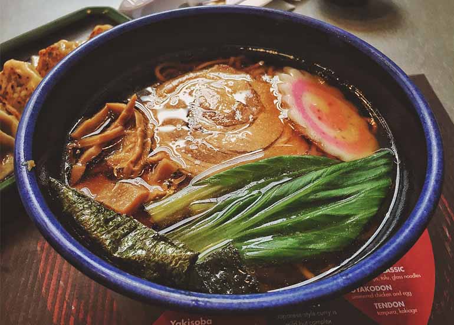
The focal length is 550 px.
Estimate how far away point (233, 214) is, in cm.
25.7
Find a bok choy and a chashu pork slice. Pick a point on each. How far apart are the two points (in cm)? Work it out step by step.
Bok choy: at (284, 206), depth ≈ 25.5 cm
Chashu pork slice: at (212, 116), depth ≈ 30.1 cm
Gap across the image ≈ 5.8 cm
Depth gap = 30.1 − 25.5 = 4.6 cm
Total distance = √(gap across the image² + depth gap²) = √(5.8² + 4.6²) = 7.4 cm
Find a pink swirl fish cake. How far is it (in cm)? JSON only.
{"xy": [326, 115], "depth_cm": 30.0}
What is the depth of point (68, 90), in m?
0.282
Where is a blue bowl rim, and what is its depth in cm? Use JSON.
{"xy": [227, 300], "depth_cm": 20.8}
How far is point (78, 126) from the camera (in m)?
0.292
